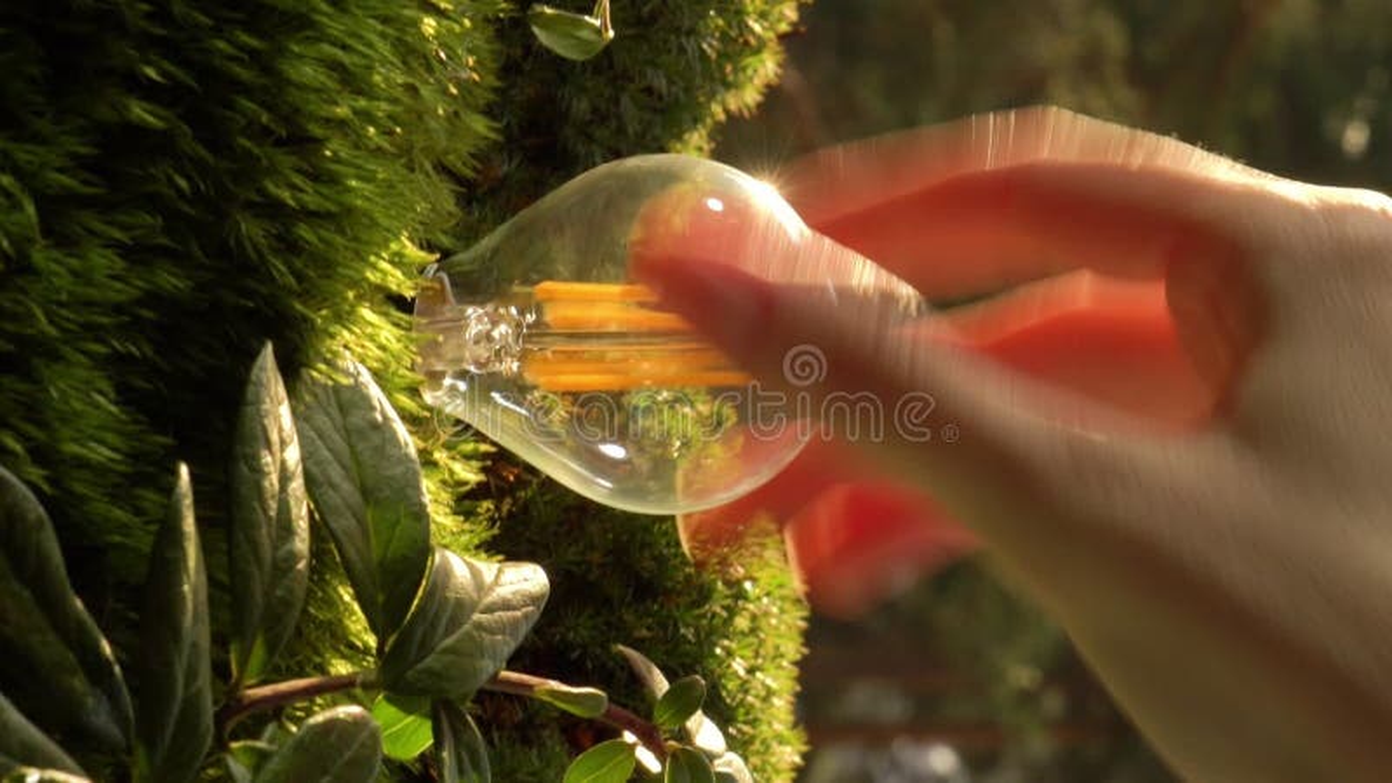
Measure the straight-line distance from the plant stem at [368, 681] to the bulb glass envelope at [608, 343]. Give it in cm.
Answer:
Around 9 cm
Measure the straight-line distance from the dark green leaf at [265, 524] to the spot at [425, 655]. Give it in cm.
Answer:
Around 3 cm
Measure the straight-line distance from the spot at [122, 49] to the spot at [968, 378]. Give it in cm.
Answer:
Around 13 cm
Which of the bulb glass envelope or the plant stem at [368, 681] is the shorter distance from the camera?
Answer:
The plant stem
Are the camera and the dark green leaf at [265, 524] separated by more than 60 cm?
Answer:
No
